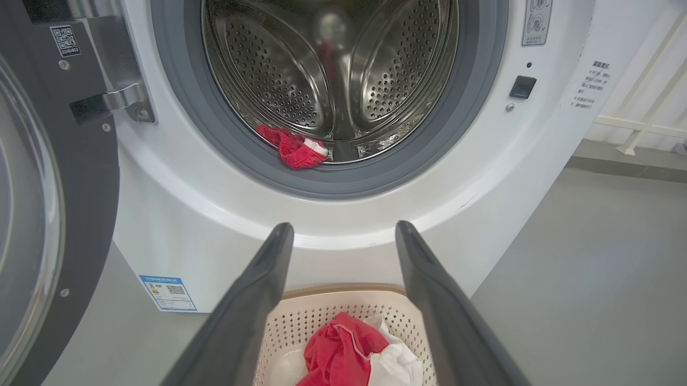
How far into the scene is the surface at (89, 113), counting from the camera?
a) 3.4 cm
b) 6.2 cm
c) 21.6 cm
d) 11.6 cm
c

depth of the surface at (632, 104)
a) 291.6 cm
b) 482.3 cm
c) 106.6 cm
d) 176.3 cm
c

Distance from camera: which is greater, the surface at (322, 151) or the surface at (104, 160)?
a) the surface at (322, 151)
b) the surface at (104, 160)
a

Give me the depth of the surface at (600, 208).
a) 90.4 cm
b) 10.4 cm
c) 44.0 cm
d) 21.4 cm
a

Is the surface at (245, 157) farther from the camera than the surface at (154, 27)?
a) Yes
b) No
a

